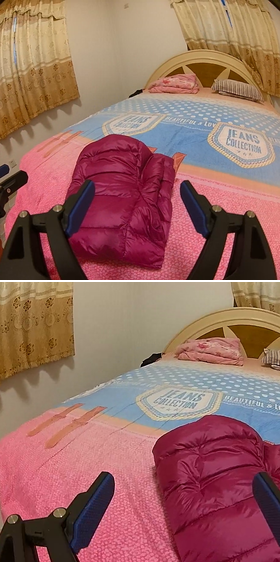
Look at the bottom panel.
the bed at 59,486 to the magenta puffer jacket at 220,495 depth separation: 15 centimetres
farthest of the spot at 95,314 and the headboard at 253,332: the spot at 95,314
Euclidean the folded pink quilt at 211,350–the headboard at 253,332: 60 centimetres
